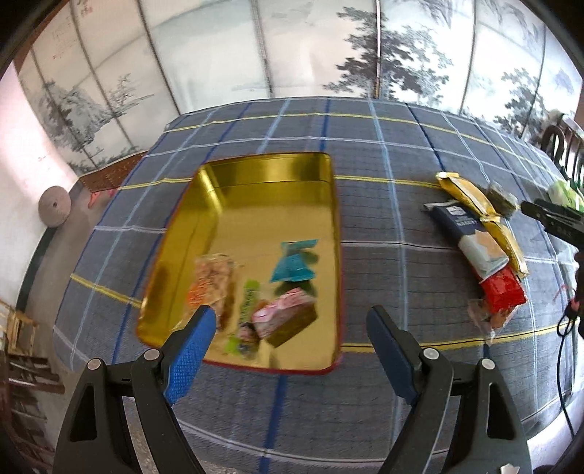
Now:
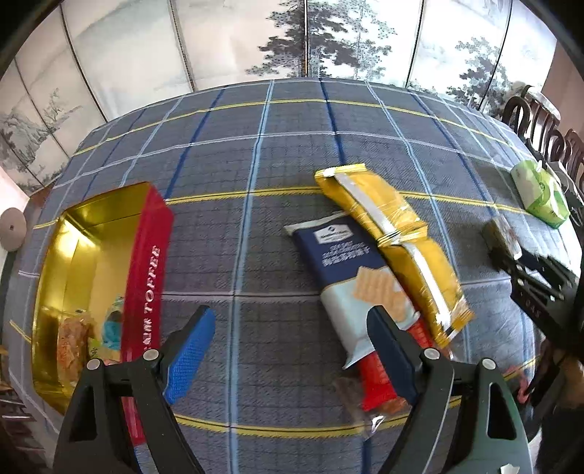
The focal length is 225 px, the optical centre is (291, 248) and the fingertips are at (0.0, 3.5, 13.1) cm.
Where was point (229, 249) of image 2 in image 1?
[386, 214]
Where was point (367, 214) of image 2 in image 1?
[472, 202]
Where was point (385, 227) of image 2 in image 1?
[482, 210]
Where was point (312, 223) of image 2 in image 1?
[441, 204]
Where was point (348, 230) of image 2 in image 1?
[463, 210]
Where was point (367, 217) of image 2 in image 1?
[472, 203]
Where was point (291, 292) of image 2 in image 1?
[434, 245]
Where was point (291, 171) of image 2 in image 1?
[413, 171]
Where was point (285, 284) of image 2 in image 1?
[430, 240]
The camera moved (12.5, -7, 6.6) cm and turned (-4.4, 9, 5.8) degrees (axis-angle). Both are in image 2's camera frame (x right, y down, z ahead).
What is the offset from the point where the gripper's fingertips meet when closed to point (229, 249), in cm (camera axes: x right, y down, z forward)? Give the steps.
Same point in image 1: (386, 214)
Lens distortion: too large to triangulate
Estimated depth ~ 19.7 cm
Right of the camera = (x - centre x) * depth / focal length = (229 - 291) * 19.7 / 225 = -5.4 cm
Down from the camera = (y - centre y) * depth / focal length = (249 - 248) * 19.7 / 225 = 0.1 cm
Offset = (right, down, depth) - fingertips = (-5.4, 0.1, 19.7) - (0.0, 3.5, 13.1) = (-5.4, -3.4, 6.6) cm
If I closed now, would that point be between the fingertips? no
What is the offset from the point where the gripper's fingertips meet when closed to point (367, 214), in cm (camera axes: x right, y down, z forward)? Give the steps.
Same point in image 1: (472, 202)
Lens distortion: too large to triangulate
Estimated depth ~ 17.4 cm
Right of the camera ~ 6.2 cm
Down from the camera ~ -2.7 cm
Offset = (right, down, depth) - fingertips = (6.2, -2.7, 17.4) - (0.0, 3.5, 13.1) = (6.2, -6.2, 4.3) cm
If I closed now, would that point be between the fingertips? no
